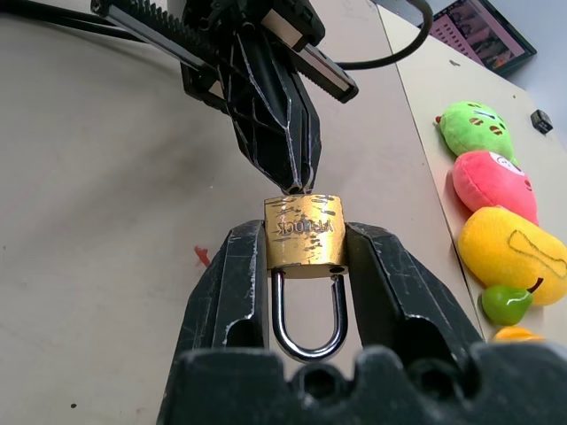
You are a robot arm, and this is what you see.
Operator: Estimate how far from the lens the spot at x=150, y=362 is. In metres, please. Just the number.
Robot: 0.156
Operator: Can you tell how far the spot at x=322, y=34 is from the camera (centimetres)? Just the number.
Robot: 15.4
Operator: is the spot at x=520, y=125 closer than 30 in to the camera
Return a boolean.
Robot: true
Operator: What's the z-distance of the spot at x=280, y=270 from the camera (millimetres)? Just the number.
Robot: 104
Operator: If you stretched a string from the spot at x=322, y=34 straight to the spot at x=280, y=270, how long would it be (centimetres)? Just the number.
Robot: 10.9
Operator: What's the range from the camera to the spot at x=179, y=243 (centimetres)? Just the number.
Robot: 19.4
